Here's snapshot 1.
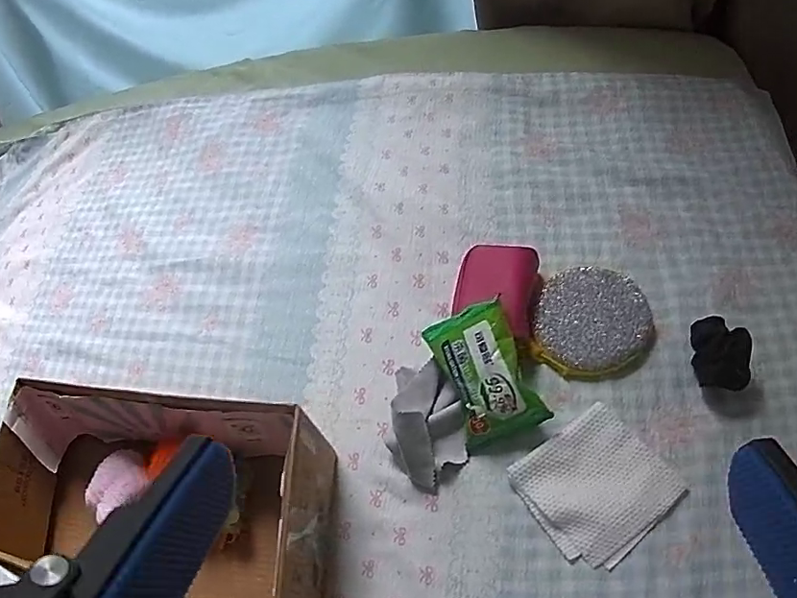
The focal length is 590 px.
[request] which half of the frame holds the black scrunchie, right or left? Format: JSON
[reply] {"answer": "right"}
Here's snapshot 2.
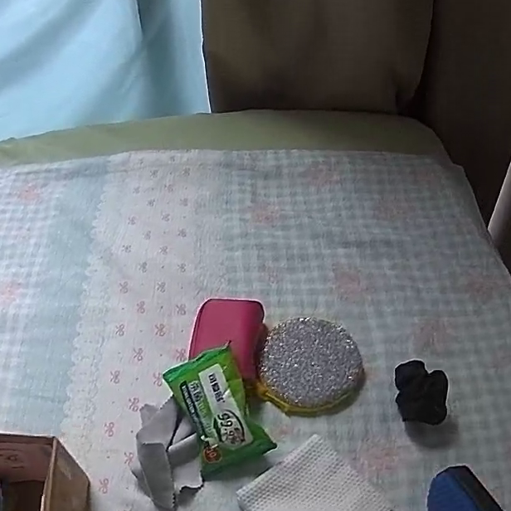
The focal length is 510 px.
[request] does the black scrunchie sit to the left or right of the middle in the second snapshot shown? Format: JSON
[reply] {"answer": "right"}
